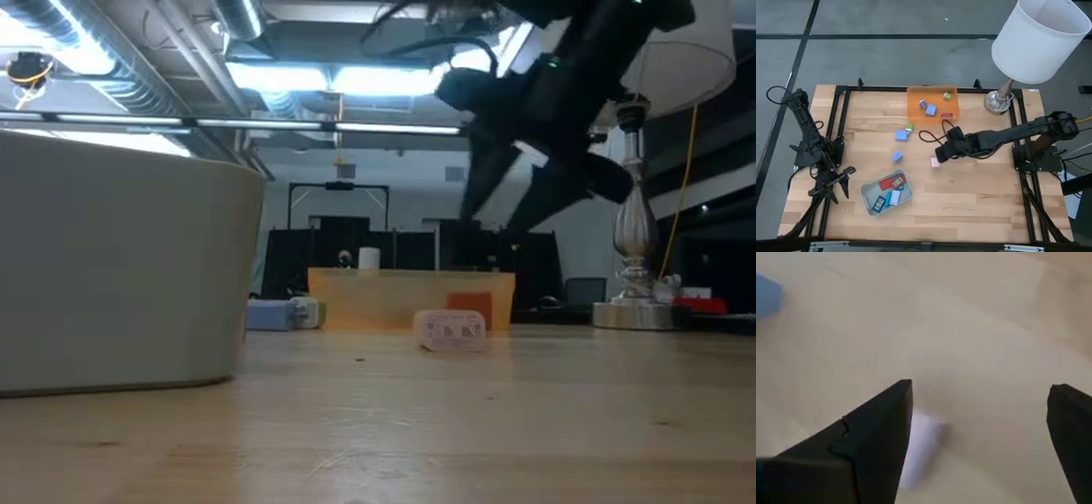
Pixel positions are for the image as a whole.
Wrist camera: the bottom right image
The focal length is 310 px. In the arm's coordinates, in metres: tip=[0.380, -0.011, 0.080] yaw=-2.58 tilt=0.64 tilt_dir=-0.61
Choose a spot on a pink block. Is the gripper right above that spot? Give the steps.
Pink block: at (926, 438)
Going straight down, the gripper lands at: (1009, 400)
Gap right in the image: about -0.054 m
Gap up in the image: about -0.024 m
Image right, in the arm's axes = (cos(yaw), sin(yaw)) = (cos(-2.58), sin(-2.58)) = (-0.846, -0.533)
Image up, in the arm's axes = (-sin(yaw), cos(yaw)) = (0.533, -0.846)
Move = gap right * image right + gap up * image up = -0.054 * (-0.846, -0.533) + (-0.024) * (0.533, -0.846) = (0.033, 0.049) m
Target = tip + move = (0.380, -0.011) + (0.033, 0.049) = (0.413, 0.038) m
Distance to move = sqrt(0.033^2 + 0.049^2) = 0.059 m
Lined up (within 0.02 m)? 0.059 >= 0.02, so no
